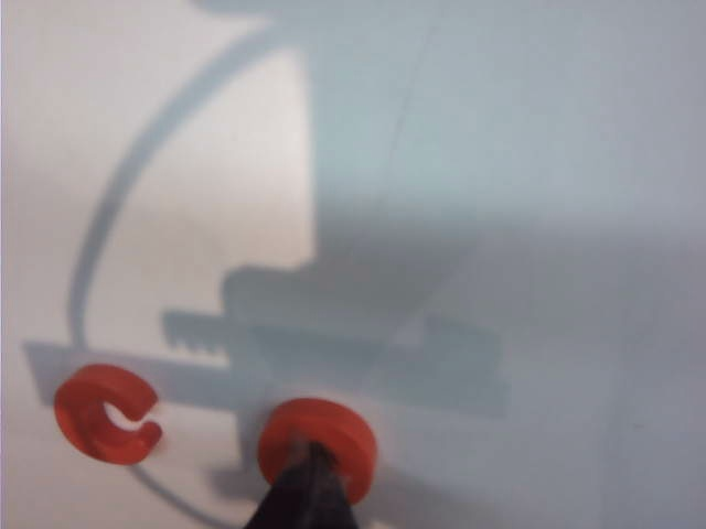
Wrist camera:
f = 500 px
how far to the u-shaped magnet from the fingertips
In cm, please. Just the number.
4.4

